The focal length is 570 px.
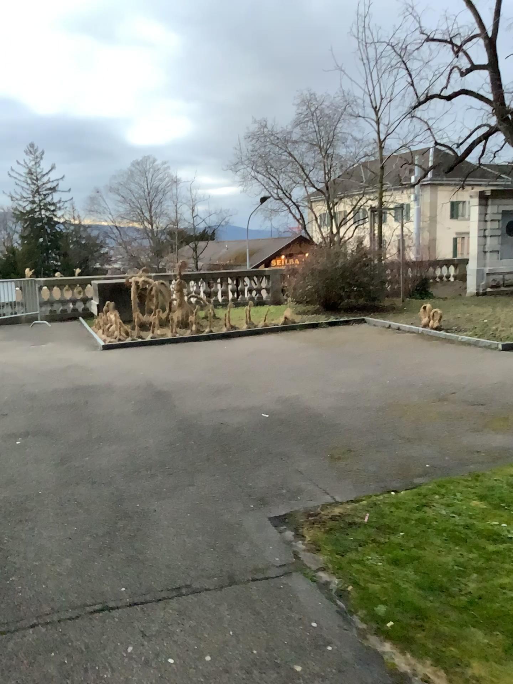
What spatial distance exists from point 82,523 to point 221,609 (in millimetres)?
1098

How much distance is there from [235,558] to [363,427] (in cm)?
213

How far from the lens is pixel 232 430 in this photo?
468cm

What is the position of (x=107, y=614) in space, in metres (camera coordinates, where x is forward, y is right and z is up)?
(2.36, -0.62, -1.16)

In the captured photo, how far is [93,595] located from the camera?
2.49 m

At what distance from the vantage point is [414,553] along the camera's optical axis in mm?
2734

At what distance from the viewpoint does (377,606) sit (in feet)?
7.73

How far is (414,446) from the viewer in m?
4.18

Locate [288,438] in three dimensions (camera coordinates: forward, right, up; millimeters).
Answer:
(4453, 260, -812)

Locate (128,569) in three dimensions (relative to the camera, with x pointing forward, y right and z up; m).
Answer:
(2.69, -0.60, -1.11)

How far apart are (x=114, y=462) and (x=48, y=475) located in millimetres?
448

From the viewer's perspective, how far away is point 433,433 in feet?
14.5

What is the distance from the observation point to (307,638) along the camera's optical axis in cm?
221

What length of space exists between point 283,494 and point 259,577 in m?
0.89

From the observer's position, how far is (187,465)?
12.9 ft

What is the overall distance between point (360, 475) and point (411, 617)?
145cm

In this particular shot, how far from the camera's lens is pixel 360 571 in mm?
2613
